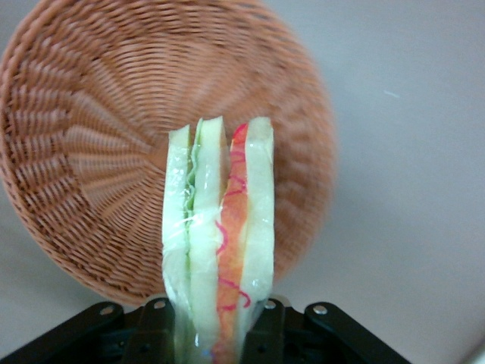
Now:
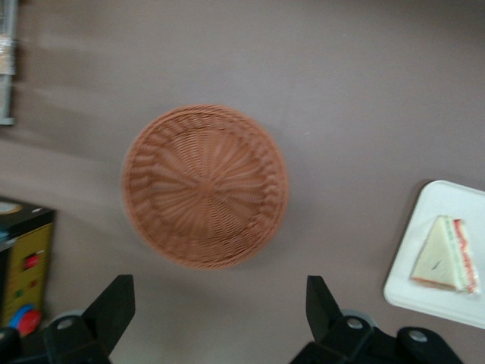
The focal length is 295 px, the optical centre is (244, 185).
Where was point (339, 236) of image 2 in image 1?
[389, 301]
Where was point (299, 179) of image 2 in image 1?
[349, 184]
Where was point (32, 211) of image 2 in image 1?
out of view
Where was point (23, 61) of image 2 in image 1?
out of view
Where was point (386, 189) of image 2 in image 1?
out of view
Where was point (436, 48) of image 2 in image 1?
out of view
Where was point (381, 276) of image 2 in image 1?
out of view
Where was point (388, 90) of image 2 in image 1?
out of view
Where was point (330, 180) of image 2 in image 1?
[407, 201]
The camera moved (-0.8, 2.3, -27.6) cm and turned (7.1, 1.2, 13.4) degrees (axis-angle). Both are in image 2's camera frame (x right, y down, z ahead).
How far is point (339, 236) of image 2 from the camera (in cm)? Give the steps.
In image 1: (389, 301)
Lens distortion: small
Without the rotation = (389, 301) rotated by (-7.1, -1.2, -13.4) degrees = (417, 305)
Parallax in x = 417 - 339 = 78 px
Pixels from centre = 417 - 244 = 173 px
Depth = (focal length * move right - pixels from centre * move ahead) / parallax = (295 * (-0.8) - 173 * (-27.6)) / 78 = (-236 - (-4774.8)) / 78 = 4538.8 / 78 = 58.2 cm
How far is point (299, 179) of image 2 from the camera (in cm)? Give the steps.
In image 1: (349, 184)
Lens distortion: small
Without the rotation = (349, 184) rotated by (-7.1, -1.2, -13.4) degrees = (344, 197)
Parallax in x = 344 - 299 = 45 px
Pixels from centre = 344 - 244 = 100 px
Depth = (focal length * move right - pixels from centre * move ahead) / parallax = (295 * (-0.8) - 100 * (-27.6)) / 45 = (-236 - (-2760)) / 45 = 2524 / 45 = 56.1 cm
